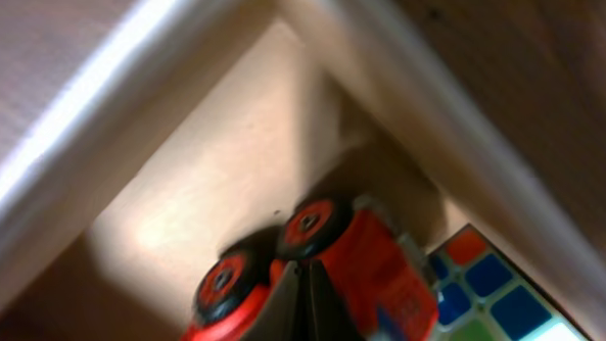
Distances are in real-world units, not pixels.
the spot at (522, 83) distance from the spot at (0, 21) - 0.20 meters.
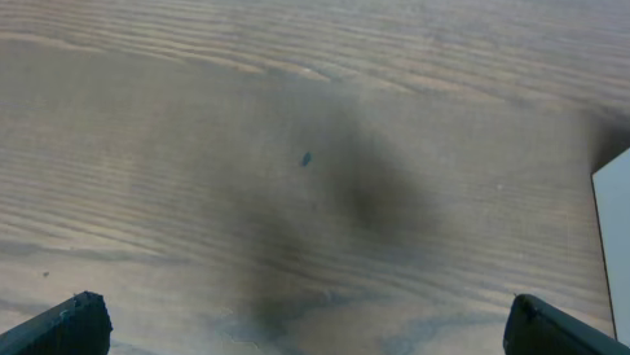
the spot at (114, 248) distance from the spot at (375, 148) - 0.22 meters.
